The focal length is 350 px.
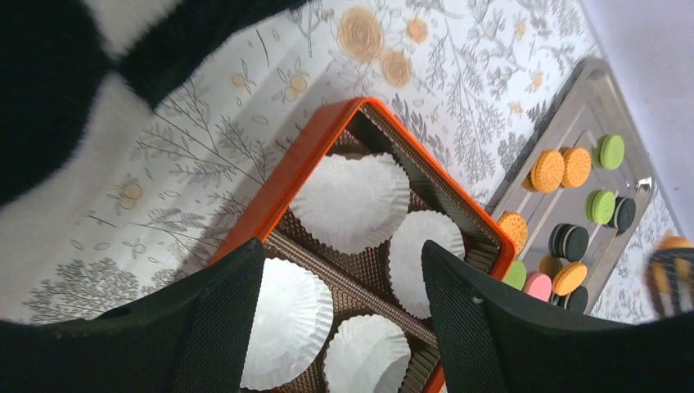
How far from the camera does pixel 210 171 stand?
235 mm

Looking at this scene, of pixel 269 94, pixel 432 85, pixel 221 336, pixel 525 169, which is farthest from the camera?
pixel 525 169

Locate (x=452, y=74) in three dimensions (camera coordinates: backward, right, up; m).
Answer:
(-0.320, 0.094, 0.115)

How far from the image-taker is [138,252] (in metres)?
0.222

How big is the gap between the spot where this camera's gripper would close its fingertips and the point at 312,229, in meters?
0.109

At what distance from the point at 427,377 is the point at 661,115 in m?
0.483

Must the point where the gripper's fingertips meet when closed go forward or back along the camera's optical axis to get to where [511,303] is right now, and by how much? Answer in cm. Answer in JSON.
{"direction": "back", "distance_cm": 6.7}

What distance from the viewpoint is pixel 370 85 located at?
28.3cm

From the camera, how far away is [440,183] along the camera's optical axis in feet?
0.897

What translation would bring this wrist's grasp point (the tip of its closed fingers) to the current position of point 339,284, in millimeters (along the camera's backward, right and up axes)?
(-95, -5, -40)

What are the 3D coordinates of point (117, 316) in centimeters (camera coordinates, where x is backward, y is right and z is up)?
(-7.1, -4.8, -2.4)

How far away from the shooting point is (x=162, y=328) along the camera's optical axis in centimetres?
6.8

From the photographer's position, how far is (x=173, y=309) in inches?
3.03

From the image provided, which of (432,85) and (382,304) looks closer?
(382,304)

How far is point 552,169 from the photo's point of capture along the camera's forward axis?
1.258 feet

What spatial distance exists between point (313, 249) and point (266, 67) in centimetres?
13.7

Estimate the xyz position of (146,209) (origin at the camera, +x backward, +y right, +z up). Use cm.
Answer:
(-22.0, -12.8, -0.6)

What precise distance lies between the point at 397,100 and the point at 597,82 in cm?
29.3

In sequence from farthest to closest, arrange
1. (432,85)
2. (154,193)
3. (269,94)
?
(432,85), (269,94), (154,193)

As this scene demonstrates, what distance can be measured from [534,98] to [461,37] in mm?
119

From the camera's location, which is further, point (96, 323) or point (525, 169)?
point (525, 169)

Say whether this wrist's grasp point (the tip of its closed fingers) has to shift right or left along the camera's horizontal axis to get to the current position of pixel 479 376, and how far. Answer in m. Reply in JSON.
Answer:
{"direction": "right", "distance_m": 0.035}

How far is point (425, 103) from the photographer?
12.20 inches

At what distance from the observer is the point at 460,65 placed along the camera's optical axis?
0.323 metres

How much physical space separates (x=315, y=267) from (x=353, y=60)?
0.160 metres

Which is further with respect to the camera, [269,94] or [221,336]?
[269,94]

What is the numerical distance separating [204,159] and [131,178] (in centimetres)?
4.4
